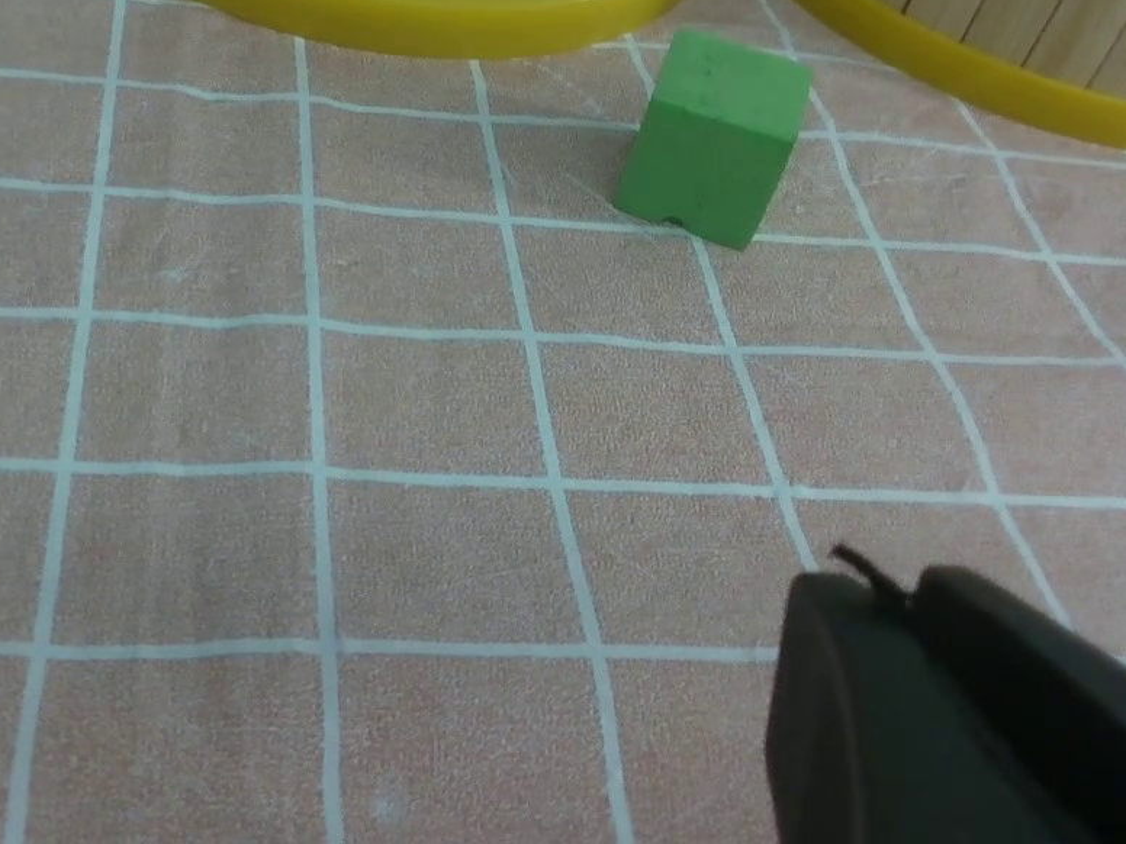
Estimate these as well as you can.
**Question:** I'd like the distance from the camera to the green foam cube at 714,141. Measure in m. Tell me briefly.
**Answer:** Somewhere near 0.292 meters.

**Question:** How far should the jaws open to grab the green foam cube at 714,141? Measure in m. Answer in a sentence.
**Answer:** It's about 0.033 meters across.

